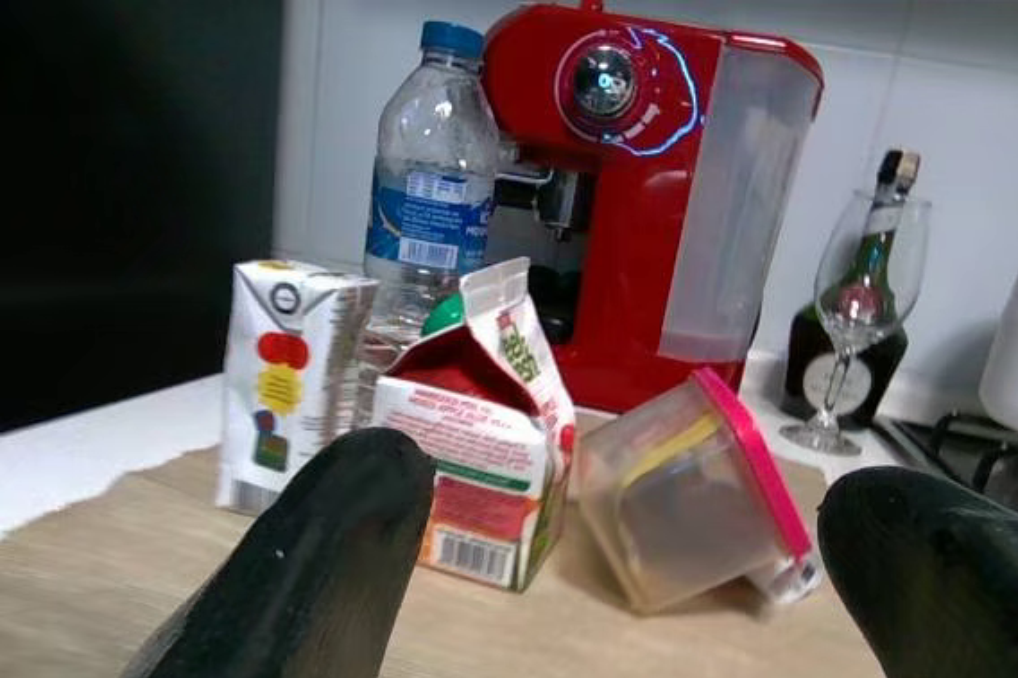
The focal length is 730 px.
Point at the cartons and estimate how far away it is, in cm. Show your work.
Location: (470, 447)
Endpoints: (445, 326), (528, 586)
Span in pixels = √((528 − 445)² + (586 − 326)²) = 273 px
Actual span ≈ 9.6 cm
Distance from the camera = focal length × actual span / span in pixels = 730 × 9.6 / 273 = 25.7 cm
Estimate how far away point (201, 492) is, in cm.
28.7
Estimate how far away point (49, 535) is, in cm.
24.2
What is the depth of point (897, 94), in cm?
64.1
